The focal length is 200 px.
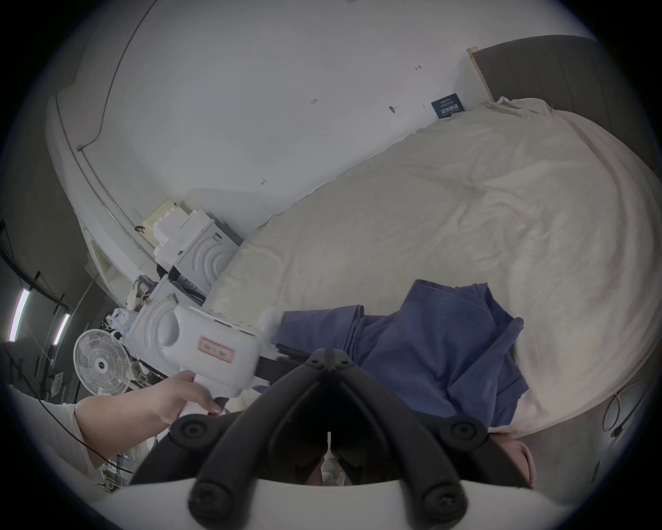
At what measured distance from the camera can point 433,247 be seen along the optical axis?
311 mm

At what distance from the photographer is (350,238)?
49.2 centimetres

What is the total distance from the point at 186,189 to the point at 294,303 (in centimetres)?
176.5

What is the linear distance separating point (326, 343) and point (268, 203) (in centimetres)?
135.3

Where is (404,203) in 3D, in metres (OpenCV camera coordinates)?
(0.179, -0.151, 0.445)

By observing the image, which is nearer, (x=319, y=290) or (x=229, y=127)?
(x=319, y=290)

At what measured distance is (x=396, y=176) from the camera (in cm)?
56.7

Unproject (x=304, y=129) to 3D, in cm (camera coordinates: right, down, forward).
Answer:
(-16.0, -81.7, 99.2)

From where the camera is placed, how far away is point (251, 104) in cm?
89.0

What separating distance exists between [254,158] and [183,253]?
85.6 cm

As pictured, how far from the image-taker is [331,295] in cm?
40.1

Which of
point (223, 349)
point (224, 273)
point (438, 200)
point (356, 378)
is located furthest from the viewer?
point (224, 273)

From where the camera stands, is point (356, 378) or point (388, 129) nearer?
point (356, 378)

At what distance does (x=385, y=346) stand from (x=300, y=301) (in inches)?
10.80

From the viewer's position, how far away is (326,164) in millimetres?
1133

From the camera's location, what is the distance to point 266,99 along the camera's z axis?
867 mm

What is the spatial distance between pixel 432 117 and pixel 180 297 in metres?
1.922

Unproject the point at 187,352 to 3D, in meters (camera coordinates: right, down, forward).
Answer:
(-0.141, 0.086, 0.145)

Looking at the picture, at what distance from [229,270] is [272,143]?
862 millimetres

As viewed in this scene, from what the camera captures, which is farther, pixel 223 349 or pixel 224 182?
pixel 224 182

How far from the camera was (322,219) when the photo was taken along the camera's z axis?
0.702 metres

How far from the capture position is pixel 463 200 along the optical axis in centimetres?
32.0

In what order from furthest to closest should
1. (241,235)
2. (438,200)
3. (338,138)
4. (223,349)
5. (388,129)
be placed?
(241,235), (338,138), (388,129), (438,200), (223,349)
